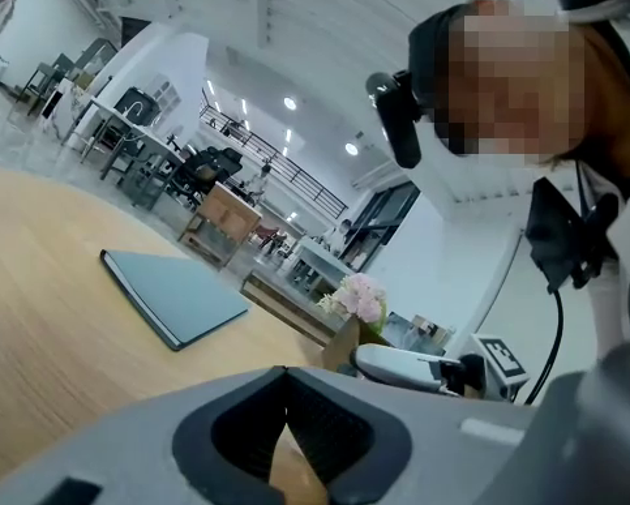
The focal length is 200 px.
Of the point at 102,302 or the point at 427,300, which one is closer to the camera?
the point at 102,302

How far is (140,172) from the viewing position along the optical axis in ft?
5.545

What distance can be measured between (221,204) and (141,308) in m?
1.967

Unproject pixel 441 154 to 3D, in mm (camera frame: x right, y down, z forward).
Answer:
(1727, -1325, 2384)

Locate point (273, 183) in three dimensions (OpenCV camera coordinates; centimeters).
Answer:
(-114.8, -198.9, 541.4)

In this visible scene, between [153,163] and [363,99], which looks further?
[363,99]

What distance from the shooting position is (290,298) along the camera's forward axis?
2.249m

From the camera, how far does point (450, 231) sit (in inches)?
111.74

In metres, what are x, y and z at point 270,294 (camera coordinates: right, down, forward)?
(-0.482, 0.459, 2.088)

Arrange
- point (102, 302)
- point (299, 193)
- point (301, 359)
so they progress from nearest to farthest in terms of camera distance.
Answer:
point (102, 302) < point (301, 359) < point (299, 193)

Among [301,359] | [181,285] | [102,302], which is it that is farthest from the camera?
[301,359]

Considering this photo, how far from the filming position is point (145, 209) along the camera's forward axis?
6.059ft

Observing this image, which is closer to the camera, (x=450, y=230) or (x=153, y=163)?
(x=153, y=163)

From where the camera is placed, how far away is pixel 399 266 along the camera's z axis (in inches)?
134.36

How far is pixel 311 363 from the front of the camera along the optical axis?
13.09 inches

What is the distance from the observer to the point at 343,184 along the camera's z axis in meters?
5.843

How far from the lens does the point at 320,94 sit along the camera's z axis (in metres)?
2.420

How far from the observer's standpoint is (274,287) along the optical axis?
7.118 feet

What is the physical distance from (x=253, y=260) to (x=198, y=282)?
218.0 cm

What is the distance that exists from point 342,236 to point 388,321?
83.60 inches

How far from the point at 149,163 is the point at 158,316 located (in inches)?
106.49

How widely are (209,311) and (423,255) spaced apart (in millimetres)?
3434

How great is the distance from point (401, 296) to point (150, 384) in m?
3.223
